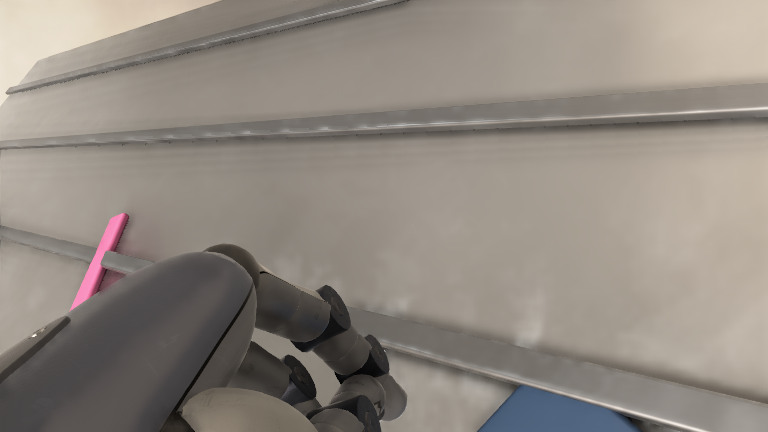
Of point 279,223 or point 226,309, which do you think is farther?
point 279,223

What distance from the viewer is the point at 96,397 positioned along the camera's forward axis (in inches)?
3.27

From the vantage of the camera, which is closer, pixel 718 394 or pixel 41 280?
pixel 718 394

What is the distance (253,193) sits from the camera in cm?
45.6

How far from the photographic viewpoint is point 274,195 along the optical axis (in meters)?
0.438

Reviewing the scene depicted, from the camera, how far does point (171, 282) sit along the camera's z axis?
0.114 metres

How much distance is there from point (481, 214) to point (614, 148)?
75 mm

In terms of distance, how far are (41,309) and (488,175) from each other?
45.8 centimetres

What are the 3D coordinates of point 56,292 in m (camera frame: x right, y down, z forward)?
(-0.313, 0.073, 0.553)

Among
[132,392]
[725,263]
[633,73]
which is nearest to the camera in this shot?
[132,392]

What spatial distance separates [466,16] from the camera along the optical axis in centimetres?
42.8

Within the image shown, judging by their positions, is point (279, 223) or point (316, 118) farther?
point (316, 118)

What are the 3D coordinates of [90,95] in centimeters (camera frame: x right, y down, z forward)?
(-43.3, -17.8, 85.5)

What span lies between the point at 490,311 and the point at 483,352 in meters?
0.025

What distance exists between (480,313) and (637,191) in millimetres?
93

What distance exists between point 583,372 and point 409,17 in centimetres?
33.5

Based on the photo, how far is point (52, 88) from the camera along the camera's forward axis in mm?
1007

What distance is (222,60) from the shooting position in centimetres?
64.5

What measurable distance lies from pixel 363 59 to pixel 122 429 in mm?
426

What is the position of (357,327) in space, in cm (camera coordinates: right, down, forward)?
(-1.4, 5.9, 30.9)

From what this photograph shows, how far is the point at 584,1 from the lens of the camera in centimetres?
36.5

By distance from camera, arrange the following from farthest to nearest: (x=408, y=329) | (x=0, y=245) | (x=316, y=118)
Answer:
1. (x=0, y=245)
2. (x=316, y=118)
3. (x=408, y=329)

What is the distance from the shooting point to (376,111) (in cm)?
42.5
